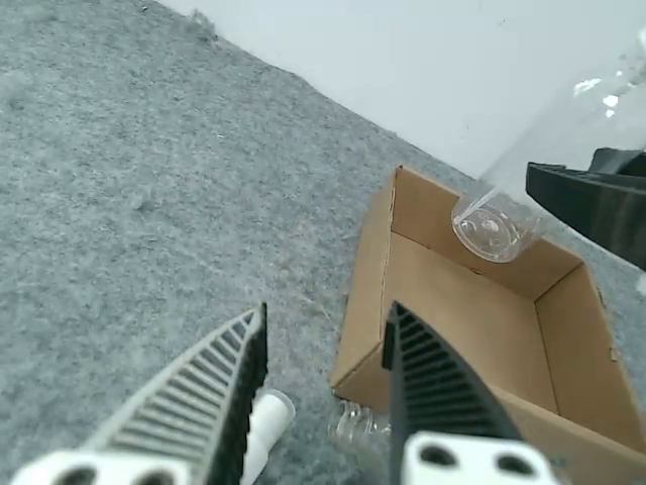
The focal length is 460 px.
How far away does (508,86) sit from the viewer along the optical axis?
1.552 feet

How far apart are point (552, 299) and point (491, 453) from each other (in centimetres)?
38.4

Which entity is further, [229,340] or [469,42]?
[469,42]

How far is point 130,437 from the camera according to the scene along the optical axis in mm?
81

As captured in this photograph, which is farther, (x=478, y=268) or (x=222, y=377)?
(x=478, y=268)

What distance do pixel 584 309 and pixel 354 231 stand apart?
196mm

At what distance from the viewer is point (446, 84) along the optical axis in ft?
1.60

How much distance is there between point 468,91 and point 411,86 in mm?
60

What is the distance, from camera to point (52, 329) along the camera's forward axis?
23.2 cm

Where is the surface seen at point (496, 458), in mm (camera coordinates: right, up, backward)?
(30, -36, -76)

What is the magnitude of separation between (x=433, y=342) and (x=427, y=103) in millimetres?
445

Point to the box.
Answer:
[444, 313]

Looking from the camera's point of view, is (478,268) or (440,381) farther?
(478,268)

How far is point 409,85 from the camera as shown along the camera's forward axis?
1.641 ft

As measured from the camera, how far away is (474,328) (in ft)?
1.25

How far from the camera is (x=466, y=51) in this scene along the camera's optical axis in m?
0.46

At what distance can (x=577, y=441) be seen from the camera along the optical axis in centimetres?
24.7

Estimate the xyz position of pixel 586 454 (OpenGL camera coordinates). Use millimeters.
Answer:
(150, -116, -252)
